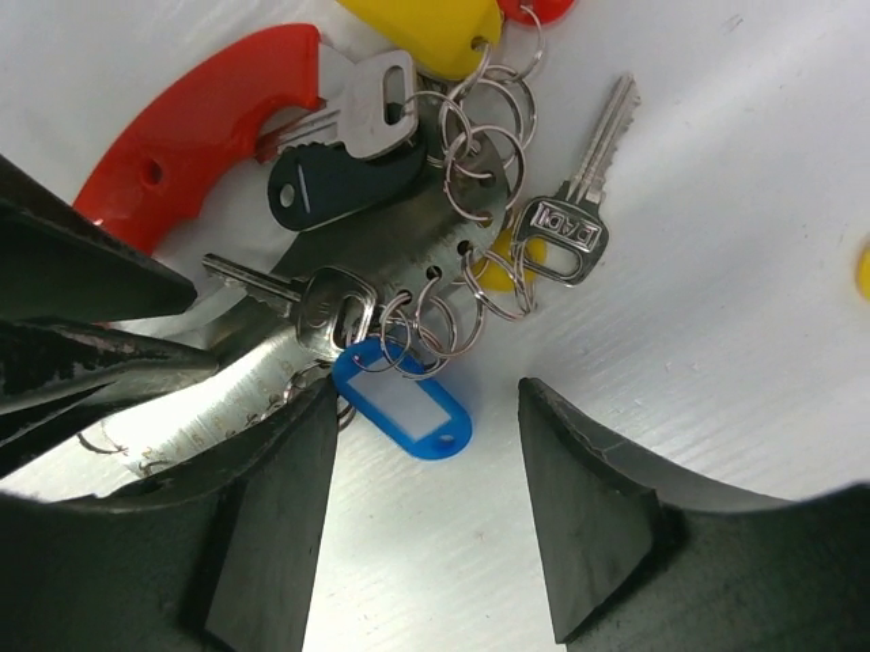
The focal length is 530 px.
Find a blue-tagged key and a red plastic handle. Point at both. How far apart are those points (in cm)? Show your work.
Blue-tagged key: at (418, 413), depth ≈ 14.9 cm
Red plastic handle: at (150, 184), depth ≈ 14.3 cm
Difference across the image ≈ 9.6 cm
Depth difference = 14.9 − 14.3 = 0.6 cm
Total distance = √(difference across the image² + depth difference²) = √(9.6² + 0.6²) = 9.6 cm
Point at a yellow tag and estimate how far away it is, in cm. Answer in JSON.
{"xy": [494, 279], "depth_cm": 14.0}
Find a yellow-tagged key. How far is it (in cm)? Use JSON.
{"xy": [437, 30], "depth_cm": 12.2}
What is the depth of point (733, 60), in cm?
12.4
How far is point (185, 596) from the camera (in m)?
0.061
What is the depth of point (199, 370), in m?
0.140
